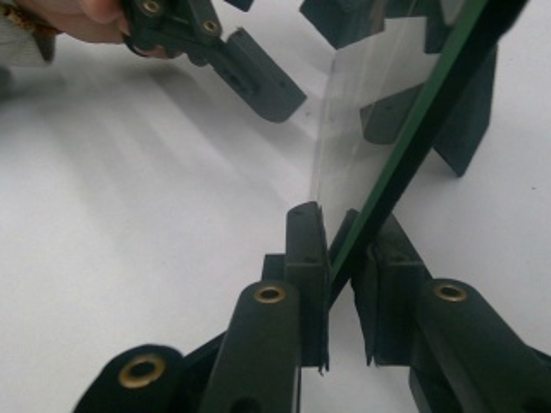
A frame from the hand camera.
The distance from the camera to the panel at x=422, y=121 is 5.4 centimeters.
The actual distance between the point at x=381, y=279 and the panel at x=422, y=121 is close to 3.2 centimeters.
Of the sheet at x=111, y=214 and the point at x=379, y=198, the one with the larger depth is the sheet at x=111, y=214.
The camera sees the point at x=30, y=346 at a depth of 16.1 centimeters.
